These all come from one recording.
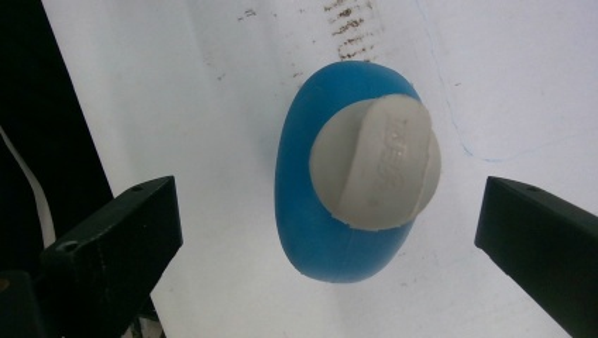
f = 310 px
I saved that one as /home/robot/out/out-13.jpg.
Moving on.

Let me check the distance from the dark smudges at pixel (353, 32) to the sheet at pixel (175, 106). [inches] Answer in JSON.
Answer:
{"estimate_in": 6.4}
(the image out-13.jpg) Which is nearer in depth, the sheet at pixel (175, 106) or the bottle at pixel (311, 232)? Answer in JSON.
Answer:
{"estimate": "bottle"}
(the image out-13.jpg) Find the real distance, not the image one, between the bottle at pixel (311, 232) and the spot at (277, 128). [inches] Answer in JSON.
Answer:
{"estimate_in": 6.8}
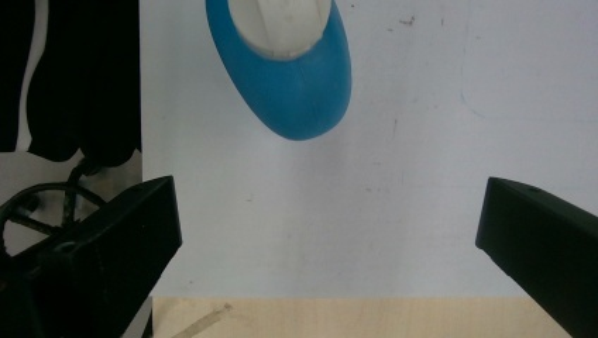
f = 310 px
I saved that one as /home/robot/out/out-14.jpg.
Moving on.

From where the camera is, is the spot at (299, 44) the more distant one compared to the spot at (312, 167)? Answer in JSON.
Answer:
{"estimate": false}
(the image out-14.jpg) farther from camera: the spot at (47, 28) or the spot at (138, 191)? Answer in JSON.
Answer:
{"estimate": "spot at (47, 28)"}
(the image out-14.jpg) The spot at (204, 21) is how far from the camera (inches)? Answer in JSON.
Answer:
{"estimate_in": 10.5}
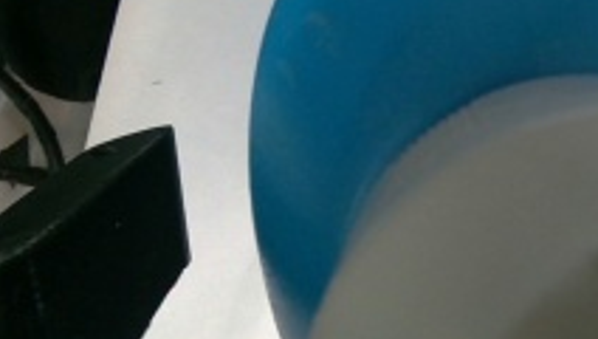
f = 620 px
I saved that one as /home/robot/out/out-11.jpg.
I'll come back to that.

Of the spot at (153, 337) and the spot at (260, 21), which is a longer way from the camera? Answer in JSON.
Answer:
{"estimate": "spot at (153, 337)"}
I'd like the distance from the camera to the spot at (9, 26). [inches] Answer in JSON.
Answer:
{"estimate_in": 12.9}
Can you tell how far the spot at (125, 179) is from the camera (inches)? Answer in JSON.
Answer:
{"estimate_in": 3.6}
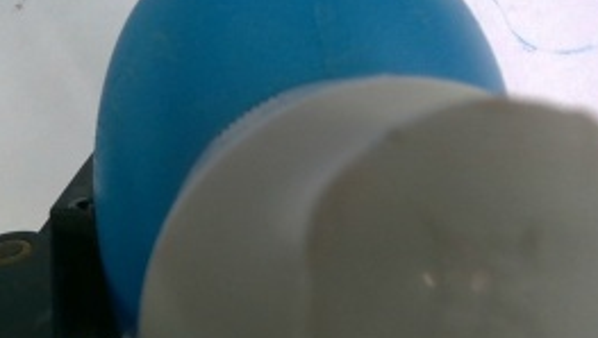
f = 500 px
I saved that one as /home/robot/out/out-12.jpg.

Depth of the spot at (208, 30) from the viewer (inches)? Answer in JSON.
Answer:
{"estimate_in": 3.1}
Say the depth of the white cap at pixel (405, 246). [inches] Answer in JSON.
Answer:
{"estimate_in": 2.6}
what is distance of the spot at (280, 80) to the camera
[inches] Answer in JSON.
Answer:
{"estimate_in": 3.0}
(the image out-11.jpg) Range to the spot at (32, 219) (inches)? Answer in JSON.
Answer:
{"estimate_in": 3.2}
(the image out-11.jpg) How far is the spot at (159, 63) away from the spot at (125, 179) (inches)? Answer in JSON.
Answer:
{"estimate_in": 5.6}
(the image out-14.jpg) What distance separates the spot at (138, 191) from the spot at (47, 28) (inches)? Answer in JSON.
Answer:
{"estimate_in": 14.3}
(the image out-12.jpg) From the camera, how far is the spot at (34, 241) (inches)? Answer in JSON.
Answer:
{"estimate_in": 3.1}
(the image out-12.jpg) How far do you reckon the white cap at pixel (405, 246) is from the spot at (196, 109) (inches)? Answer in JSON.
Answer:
{"estimate_in": 1.4}
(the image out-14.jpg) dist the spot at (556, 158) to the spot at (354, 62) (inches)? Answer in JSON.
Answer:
{"estimate_in": 9.3}
